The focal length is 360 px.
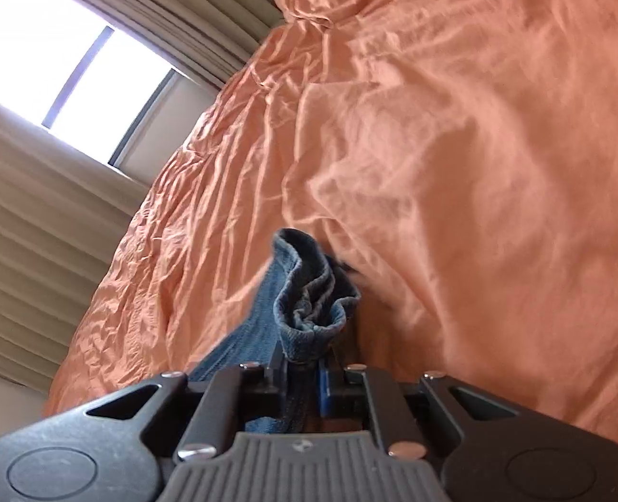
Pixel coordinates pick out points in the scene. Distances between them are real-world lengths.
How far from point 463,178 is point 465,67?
0.400 ft

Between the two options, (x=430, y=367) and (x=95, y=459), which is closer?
(x=95, y=459)

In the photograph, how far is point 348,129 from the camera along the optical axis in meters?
0.353

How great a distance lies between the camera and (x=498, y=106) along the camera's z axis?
21.2cm

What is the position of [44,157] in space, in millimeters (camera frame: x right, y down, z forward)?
(-1179, -430, 1237)

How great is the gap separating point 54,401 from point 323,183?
1235 millimetres

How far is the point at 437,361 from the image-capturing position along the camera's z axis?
180mm

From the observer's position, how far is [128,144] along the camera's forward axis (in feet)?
5.024

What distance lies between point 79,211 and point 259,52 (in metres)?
1.165

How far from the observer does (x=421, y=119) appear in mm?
265

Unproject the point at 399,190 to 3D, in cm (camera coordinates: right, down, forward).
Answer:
(6.3, -4.3, 24.3)

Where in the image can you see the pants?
(312, 296)

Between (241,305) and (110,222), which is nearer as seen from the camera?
(241,305)

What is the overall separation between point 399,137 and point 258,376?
23.6 cm

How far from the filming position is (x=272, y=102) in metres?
0.523

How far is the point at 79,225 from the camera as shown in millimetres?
1436

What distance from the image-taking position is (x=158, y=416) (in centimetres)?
6.4

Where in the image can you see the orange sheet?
[475,156]

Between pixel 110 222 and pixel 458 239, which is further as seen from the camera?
pixel 110 222
